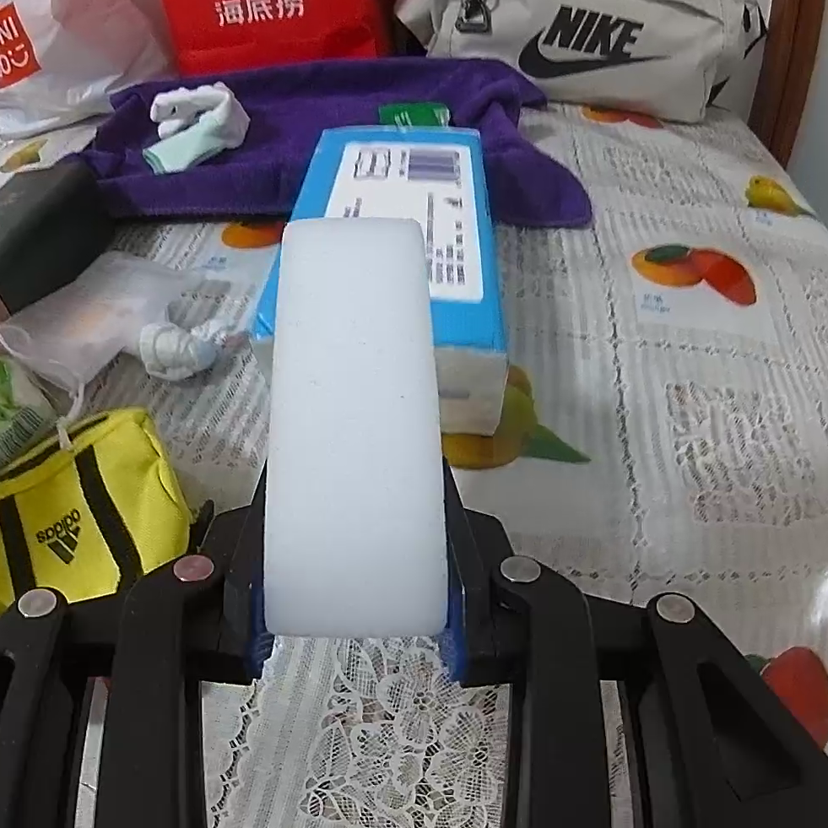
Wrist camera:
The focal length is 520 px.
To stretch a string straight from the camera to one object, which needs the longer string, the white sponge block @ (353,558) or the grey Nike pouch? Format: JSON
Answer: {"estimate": "the grey Nike pouch"}
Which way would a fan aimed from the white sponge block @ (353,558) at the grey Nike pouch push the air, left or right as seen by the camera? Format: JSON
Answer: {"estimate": "right"}
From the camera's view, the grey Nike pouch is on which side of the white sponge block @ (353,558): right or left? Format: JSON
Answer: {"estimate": "right"}
